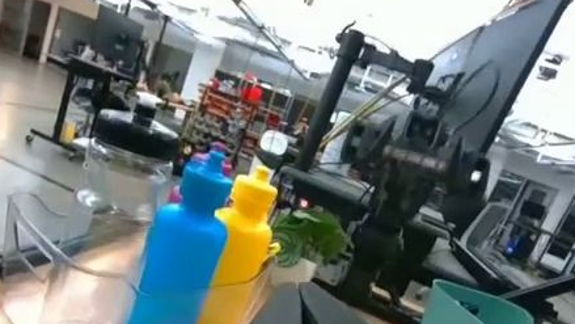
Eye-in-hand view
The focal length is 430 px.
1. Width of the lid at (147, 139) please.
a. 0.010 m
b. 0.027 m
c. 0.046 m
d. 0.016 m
b
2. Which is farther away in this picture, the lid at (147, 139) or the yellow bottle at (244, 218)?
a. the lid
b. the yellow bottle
b
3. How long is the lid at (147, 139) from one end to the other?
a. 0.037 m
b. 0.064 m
b
